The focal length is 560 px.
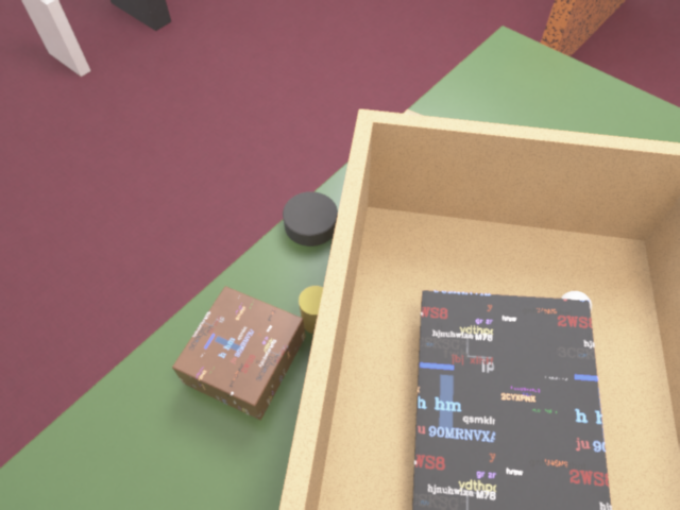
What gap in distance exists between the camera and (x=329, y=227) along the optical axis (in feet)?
1.768

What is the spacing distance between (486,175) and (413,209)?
0.085 metres

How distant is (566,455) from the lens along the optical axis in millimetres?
401

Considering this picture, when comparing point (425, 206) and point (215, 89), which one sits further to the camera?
point (215, 89)

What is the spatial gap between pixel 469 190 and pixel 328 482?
28.6 centimetres

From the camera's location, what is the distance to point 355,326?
500mm

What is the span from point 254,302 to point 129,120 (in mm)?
1234

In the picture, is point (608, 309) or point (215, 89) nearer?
point (608, 309)

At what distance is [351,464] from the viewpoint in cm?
43.6

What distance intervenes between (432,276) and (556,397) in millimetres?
157

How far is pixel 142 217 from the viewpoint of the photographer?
1.348 meters

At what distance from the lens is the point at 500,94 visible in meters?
0.669

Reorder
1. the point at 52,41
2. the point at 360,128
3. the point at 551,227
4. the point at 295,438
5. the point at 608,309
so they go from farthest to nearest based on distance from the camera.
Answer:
the point at 52,41 > the point at 551,227 > the point at 608,309 > the point at 360,128 > the point at 295,438

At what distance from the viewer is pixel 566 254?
21.31 inches

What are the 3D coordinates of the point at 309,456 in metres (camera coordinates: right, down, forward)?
(-0.018, 0.117, 0.326)

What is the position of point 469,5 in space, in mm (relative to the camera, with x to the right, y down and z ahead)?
(415, -801, 1805)

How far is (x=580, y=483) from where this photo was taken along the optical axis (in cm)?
39.2

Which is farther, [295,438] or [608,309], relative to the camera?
[608,309]

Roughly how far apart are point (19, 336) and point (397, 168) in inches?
39.88

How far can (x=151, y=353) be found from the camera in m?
0.491

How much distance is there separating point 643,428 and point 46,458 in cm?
47.5

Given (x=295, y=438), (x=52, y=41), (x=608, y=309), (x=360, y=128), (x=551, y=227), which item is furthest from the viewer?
(x=52, y=41)

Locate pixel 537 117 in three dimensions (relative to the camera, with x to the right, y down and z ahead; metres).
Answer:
(0.227, -0.159, 0.647)
